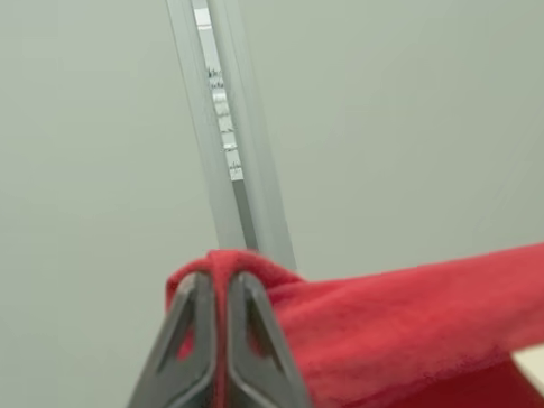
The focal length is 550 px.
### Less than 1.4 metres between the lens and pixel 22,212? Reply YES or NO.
YES

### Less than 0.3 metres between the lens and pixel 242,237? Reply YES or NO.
NO

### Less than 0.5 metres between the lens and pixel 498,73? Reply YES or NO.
NO

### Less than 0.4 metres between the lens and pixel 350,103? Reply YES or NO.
NO

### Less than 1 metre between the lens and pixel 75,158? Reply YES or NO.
YES

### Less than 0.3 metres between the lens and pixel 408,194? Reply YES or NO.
NO

